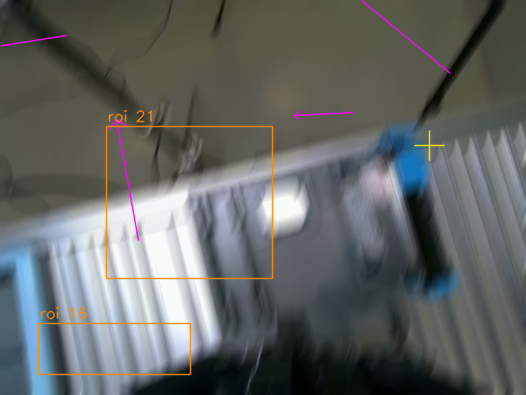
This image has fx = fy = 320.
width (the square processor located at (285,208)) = 5 centimetres
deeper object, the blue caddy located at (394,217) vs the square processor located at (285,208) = the square processor
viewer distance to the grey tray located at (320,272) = 36 centimetres
